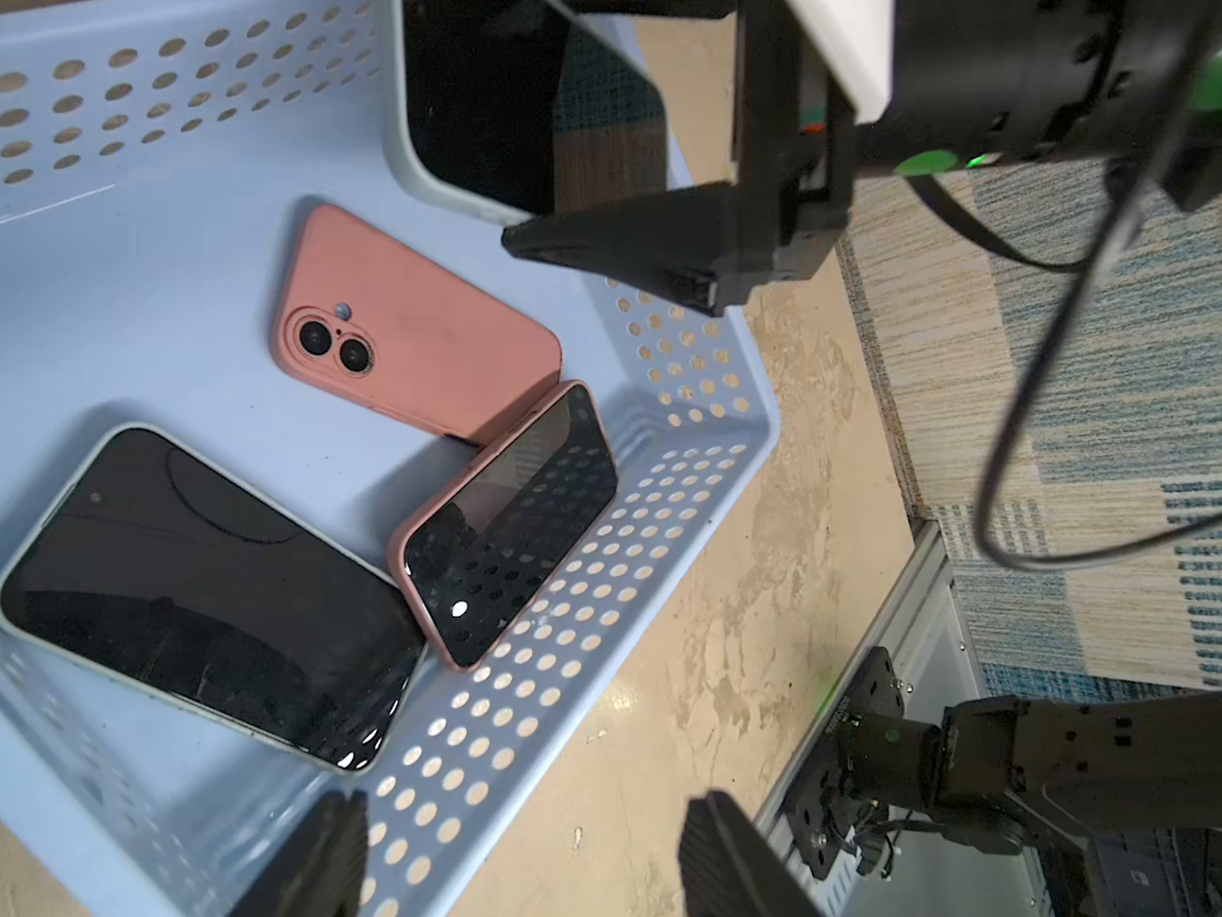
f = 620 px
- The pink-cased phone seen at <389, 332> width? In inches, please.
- 2.9 in
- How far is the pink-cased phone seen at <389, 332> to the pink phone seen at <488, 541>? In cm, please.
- 9.8 cm
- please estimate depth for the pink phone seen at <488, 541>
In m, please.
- 0.288 m
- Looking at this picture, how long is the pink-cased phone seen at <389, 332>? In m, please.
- 0.124 m
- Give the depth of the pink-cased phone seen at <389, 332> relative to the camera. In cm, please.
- 27.5 cm
